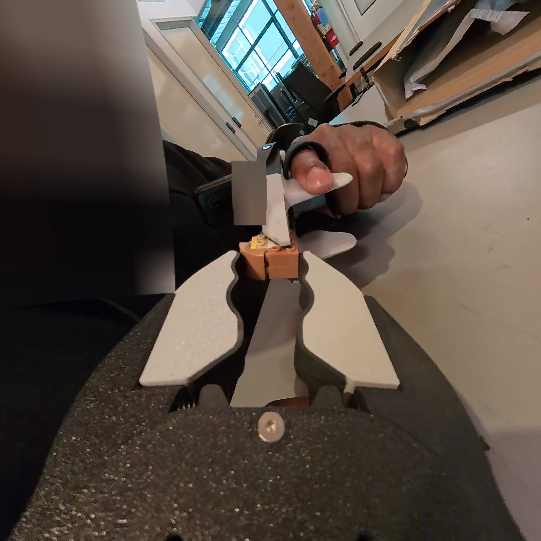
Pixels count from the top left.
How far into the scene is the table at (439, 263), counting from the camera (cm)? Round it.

17

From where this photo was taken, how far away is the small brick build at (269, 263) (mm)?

125

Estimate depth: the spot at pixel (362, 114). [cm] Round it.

50

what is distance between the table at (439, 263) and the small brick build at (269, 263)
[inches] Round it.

5

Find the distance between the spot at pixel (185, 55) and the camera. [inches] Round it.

115

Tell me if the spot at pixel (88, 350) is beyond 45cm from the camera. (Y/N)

N

